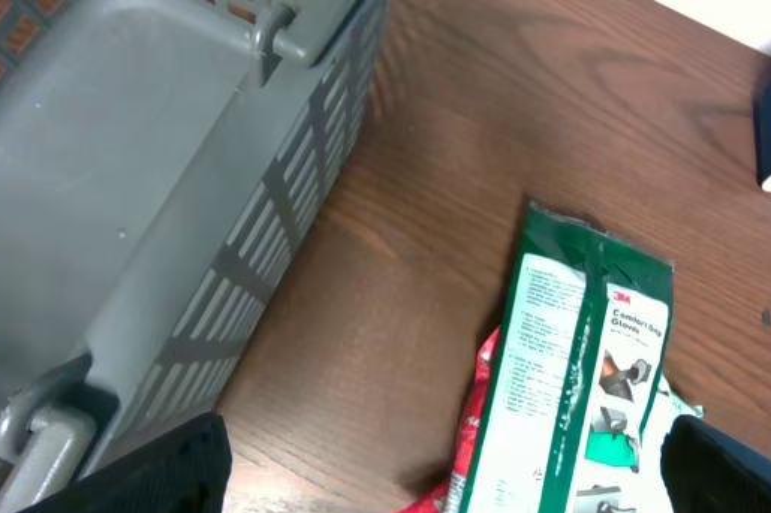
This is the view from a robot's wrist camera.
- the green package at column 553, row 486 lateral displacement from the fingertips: right by 0.08 meters
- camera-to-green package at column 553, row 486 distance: 0.33 meters
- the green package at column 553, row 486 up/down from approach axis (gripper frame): down by 0.21 meters
